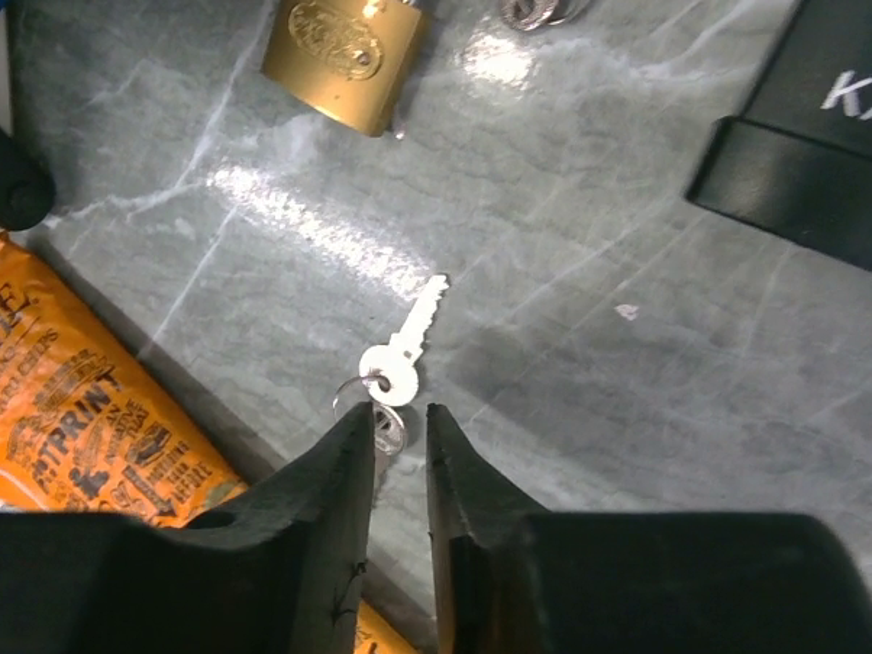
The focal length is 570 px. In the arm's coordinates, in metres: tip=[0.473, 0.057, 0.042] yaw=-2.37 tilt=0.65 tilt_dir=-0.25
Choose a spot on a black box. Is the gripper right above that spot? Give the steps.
Black box: pixel (800, 132)
Going straight down, the gripper lands at: (433, 380)
Error right in the image: about 0.078 m
Error up in the image: about 0.069 m
Image right, in the arm's axes = (cos(yaw), sin(yaw)) = (cos(-2.37), sin(-2.37)) = (-0.717, -0.697)
Image up, in the arm's axes = (-sin(yaw), cos(yaw)) = (0.697, -0.717)
Move = error right * image right + error up * image up = 0.078 * (-0.717, -0.697) + 0.069 * (0.697, -0.717) = (-0.008, -0.104) m
Goal = tip + move = (0.473, 0.057) + (-0.008, -0.104) = (0.465, -0.047) m
Length of the move = sqrt((-0.008)^2 + (-0.104)^2) = 0.104 m
Lined up (within 0.02 m)? 0.104 >= 0.02, so no
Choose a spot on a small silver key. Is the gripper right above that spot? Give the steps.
Small silver key: pixel (406, 348)
Going straight down, the gripper lands at: (433, 380)
Error right in the image: about -0.008 m
Error up in the image: about 0.009 m
Image right, in the arm's axes = (cos(yaw), sin(yaw)) = (cos(-2.37), sin(-2.37)) = (-0.717, -0.697)
Image up, in the arm's axes = (-sin(yaw), cos(yaw)) = (0.697, -0.717)
Move = error right * image right + error up * image up = -0.008 * (-0.717, -0.697) + 0.009 * (0.697, -0.717) = (0.012, -0.001) m
Goal = tip + move = (0.473, 0.057) + (0.012, -0.001) = (0.485, 0.056) m
Length of the move = sqrt(0.012^2 + (-0.001)^2) = 0.012 m
Lined up (within 0.02 m)? 0.012 < 0.02, so yes
